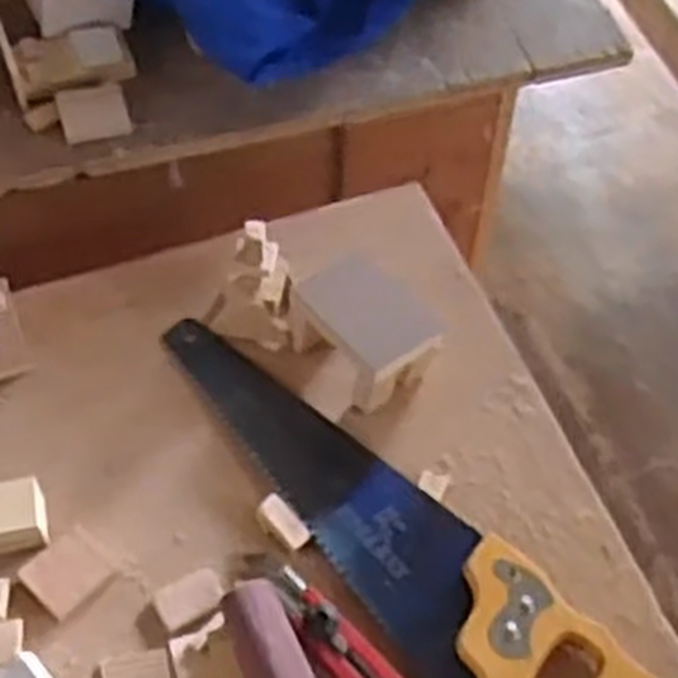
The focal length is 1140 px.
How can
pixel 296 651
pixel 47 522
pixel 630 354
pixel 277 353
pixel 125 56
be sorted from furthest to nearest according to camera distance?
pixel 630 354 → pixel 125 56 → pixel 277 353 → pixel 47 522 → pixel 296 651

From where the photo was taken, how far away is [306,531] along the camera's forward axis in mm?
722

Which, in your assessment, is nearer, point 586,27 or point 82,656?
point 82,656

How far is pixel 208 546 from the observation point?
2.365ft

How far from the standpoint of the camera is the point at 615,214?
190.9 centimetres

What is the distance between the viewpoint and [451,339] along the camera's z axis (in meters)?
0.821

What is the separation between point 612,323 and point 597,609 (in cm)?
113.1

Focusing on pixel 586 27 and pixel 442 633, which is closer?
pixel 442 633

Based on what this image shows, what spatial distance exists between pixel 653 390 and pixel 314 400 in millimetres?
1070

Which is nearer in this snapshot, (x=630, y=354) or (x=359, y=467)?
(x=359, y=467)

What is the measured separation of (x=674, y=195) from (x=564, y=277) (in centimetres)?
32.7

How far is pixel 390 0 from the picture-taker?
886mm

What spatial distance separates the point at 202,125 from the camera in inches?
37.85

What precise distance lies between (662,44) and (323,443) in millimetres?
1261

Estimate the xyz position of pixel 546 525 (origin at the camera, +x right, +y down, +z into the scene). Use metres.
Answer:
(0.133, 0.120, 0.738)

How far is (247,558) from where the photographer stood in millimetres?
713

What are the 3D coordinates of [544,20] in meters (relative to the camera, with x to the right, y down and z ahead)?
(0.176, -0.272, 1.000)

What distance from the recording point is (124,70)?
929 millimetres

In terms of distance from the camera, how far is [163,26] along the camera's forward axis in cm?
96.3

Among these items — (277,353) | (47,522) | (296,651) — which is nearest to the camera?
(296,651)

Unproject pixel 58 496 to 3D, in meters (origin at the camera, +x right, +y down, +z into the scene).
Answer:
(-0.183, 0.103, 0.734)

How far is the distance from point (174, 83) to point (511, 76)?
0.282 m

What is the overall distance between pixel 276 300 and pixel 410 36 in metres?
0.319
